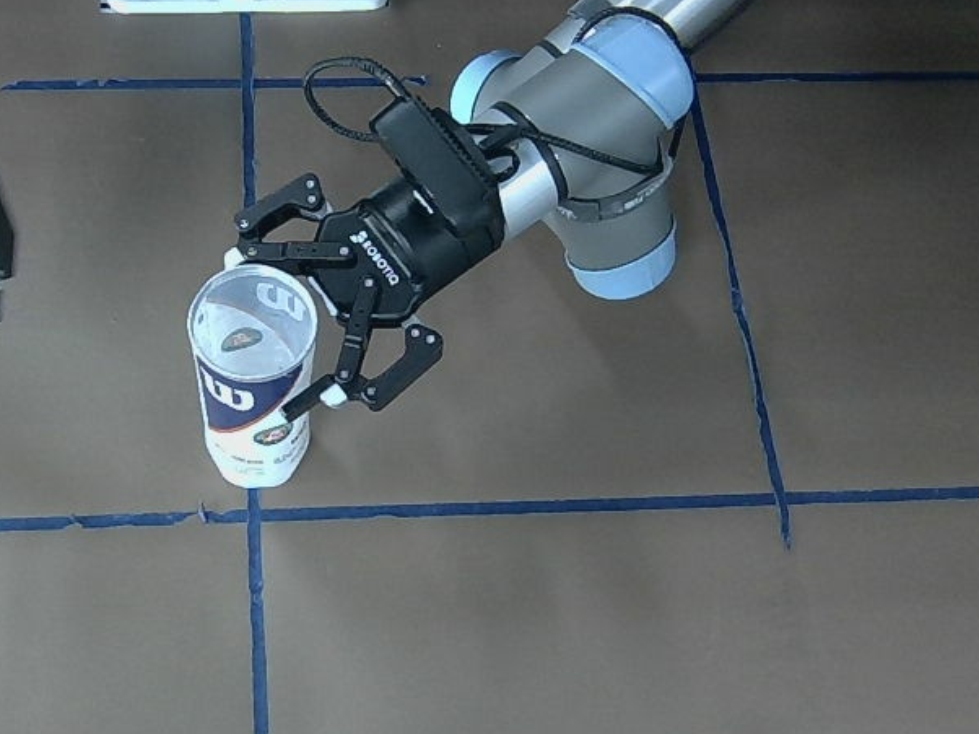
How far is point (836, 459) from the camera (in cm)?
87.7
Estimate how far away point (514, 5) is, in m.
1.055
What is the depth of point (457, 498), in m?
0.847
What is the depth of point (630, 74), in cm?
67.3
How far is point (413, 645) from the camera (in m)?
0.800
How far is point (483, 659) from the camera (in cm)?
80.0
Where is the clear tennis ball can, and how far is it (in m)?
(254, 327), 0.756 m
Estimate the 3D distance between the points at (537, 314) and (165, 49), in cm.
41.2
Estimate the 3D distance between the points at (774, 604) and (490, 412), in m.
0.251
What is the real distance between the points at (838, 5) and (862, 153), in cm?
16.7
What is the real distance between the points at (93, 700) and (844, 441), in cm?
60.3
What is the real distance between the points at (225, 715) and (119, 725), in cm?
7.2
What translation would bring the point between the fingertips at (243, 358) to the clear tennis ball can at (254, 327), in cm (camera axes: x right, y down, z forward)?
0.3, -2.2, 6.4
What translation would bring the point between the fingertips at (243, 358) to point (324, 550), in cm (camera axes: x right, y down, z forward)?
4.9, 13.8, 13.0
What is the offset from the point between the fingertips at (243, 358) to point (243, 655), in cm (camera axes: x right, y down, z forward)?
-0.8, 20.7, 10.1
